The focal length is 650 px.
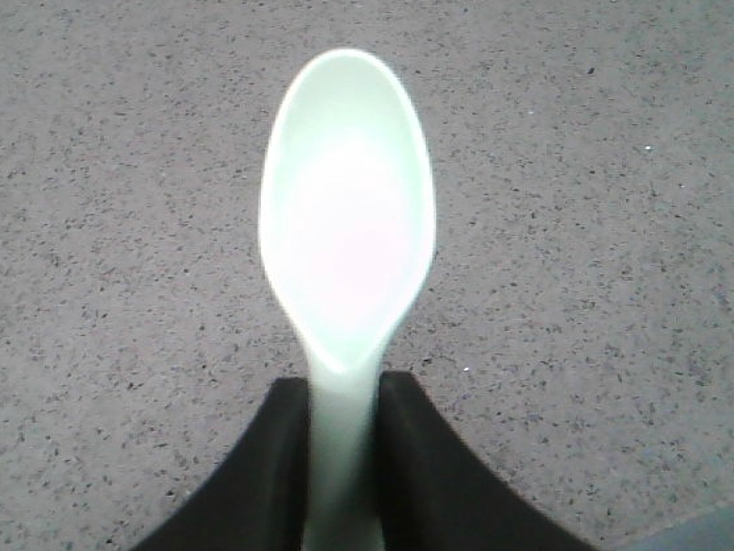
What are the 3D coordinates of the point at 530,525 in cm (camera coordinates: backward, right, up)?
(-7.4, 1.8, -2.7)

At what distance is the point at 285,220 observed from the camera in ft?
0.403

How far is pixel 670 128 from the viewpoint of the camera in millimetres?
384

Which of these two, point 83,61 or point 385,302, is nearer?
point 385,302

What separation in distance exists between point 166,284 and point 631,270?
23.3 centimetres

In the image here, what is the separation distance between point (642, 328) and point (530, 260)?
61 millimetres

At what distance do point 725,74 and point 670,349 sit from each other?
0.196 meters

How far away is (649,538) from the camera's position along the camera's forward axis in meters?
0.279

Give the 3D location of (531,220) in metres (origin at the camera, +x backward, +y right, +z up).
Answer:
(-0.350, 0.087, 0.029)

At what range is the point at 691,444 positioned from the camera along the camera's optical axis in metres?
0.297

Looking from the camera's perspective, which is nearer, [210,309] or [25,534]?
[25,534]

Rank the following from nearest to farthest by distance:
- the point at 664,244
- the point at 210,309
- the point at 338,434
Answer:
the point at 338,434 < the point at 210,309 < the point at 664,244

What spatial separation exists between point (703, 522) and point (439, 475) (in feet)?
0.816

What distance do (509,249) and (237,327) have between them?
5.64 inches

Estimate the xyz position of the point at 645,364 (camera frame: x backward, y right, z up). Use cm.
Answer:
(-31.4, 12.9, -4.1)

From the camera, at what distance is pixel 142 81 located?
38.4cm

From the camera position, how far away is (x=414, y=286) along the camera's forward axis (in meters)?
0.117

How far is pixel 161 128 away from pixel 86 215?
0.222 feet

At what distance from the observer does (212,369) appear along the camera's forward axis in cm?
30.1

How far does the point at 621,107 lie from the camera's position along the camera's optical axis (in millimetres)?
390

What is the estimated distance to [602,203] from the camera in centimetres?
35.7

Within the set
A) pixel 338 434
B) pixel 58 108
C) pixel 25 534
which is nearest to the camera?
pixel 338 434

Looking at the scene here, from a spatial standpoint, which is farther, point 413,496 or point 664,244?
point 664,244
